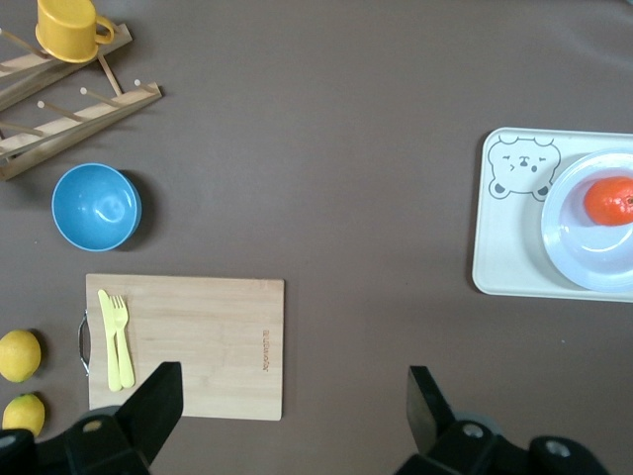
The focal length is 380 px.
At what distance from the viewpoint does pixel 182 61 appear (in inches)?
24.02

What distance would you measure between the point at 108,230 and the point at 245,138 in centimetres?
26.9

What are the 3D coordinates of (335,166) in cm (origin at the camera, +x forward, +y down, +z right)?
(61.6, -12.0, 2.6)

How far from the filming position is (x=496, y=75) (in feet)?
1.963

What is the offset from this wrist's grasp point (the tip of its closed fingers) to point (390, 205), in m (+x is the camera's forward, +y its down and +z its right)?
(0.454, -0.121, 0.124)

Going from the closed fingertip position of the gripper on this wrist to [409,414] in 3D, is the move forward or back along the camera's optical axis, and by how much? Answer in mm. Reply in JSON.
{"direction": "back", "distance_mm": 19}

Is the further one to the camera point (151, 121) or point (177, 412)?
point (151, 121)

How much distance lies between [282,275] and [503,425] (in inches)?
17.64

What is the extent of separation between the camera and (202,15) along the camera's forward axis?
0.603 m

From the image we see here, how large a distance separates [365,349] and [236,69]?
0.500 m

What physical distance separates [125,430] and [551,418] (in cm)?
72.7

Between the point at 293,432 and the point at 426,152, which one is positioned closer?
the point at 426,152

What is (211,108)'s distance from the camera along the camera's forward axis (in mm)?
614

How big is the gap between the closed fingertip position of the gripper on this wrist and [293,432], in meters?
0.555

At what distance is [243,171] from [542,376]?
0.597 meters

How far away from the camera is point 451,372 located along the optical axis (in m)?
0.635

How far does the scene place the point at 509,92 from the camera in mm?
600

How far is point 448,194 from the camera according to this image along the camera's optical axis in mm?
615

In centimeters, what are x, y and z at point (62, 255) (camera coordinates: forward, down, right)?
(64.0, 2.4, -43.2)

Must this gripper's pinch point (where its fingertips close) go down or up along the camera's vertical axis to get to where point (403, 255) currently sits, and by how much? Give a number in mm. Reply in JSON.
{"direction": "up", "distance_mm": 39}

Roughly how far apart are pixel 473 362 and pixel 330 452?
286 mm

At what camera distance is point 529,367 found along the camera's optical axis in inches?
24.80

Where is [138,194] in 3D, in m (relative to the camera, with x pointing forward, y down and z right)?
(0.628, -0.078, -0.297)

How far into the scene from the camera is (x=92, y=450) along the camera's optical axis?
93 mm

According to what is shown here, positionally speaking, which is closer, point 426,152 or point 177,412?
point 177,412
